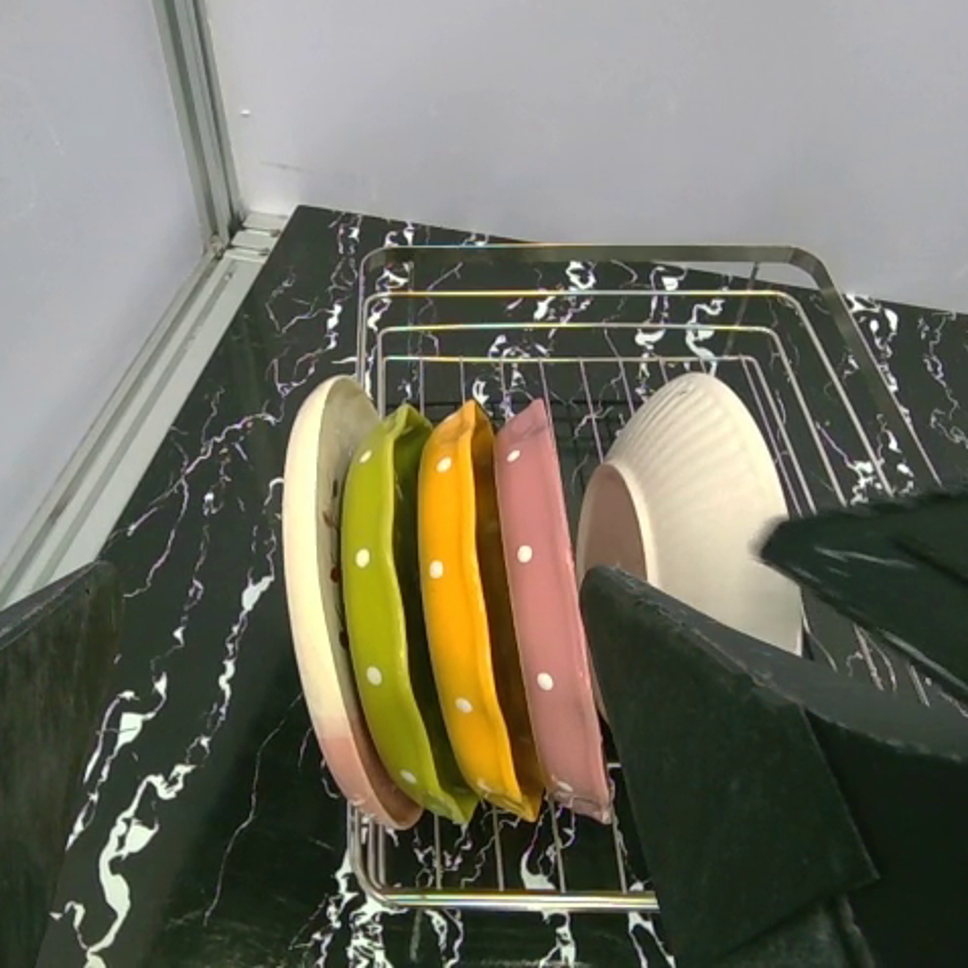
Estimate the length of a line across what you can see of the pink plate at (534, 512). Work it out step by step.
Actual span ≈ 16.9 cm
Opposite edges: (516, 416), (580, 812)
Span in the image = √((580 - 516)² + (812 - 416)²) = 401 px
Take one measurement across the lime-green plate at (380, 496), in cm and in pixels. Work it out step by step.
Actual span ≈ 15.6 cm
Opposite edges: (377, 428), (422, 805)
Span in the image = √((422 - 377)² + (805 - 428)²) = 380 px
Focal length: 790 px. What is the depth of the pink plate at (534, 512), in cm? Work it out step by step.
Distance from the camera = focal length · actual span / span in the image = 790 · 16.9 / 401 = 33.3 cm
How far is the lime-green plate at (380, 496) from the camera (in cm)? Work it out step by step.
Distance from the camera = focal length · actual span / span in the image = 790 · 15.6 / 380 = 32.4 cm
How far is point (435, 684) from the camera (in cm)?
32.1
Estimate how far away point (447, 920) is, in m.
0.395
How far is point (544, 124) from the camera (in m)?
0.624
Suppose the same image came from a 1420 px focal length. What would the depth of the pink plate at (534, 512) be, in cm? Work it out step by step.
Distance from the camera = focal length · actual span / span in the image = 1420 · 16.9 / 401 = 59.8 cm
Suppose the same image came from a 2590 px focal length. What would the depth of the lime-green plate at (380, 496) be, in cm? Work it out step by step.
Distance from the camera = focal length · actual span / span in the image = 2590 · 15.6 / 380 = 106.3 cm
